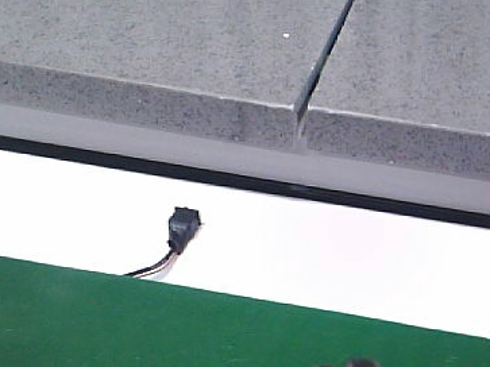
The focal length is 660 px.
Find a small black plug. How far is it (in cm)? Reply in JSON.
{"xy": [184, 223], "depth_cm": 51.1}
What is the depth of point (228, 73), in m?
0.517
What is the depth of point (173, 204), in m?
0.546
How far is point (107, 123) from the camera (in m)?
0.554
